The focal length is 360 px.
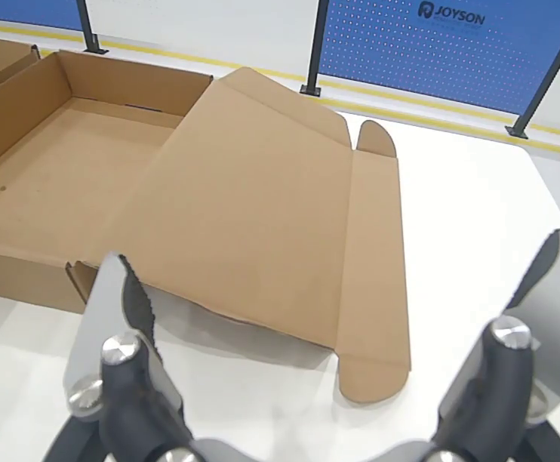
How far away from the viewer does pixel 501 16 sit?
193.9cm

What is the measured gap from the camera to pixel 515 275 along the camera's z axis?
0.368 m

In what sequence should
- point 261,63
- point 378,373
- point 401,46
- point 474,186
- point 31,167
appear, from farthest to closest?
point 261,63 → point 401,46 → point 474,186 → point 31,167 → point 378,373

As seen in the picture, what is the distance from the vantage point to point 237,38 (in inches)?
94.10

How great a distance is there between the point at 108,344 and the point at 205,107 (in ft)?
1.237

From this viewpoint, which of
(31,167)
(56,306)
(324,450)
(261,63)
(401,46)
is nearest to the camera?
(324,450)

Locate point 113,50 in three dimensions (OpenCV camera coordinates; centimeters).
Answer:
(-114.3, -123.8, 256.6)

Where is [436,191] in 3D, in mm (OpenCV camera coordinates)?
(206, -52, 457)

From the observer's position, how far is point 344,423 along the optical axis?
0.845 feet

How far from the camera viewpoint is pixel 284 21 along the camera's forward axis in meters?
2.244

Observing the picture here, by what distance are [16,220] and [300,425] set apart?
32.8cm

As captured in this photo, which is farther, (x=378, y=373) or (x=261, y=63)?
(x=261, y=63)

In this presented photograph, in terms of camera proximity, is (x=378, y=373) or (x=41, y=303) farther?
(x=41, y=303)

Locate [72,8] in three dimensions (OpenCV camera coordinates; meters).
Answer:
(-1.341, -1.438, 2.397)

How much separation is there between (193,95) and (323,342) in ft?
1.221

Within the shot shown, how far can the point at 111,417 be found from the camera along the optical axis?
0.072 m

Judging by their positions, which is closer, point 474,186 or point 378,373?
point 378,373

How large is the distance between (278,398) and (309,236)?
15.3 cm

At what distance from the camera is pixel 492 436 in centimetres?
6.0

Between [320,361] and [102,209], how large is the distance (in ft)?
0.880

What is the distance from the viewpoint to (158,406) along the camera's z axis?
0.075m

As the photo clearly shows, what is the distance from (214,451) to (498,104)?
9.323 ft

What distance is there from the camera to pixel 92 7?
2.396 metres
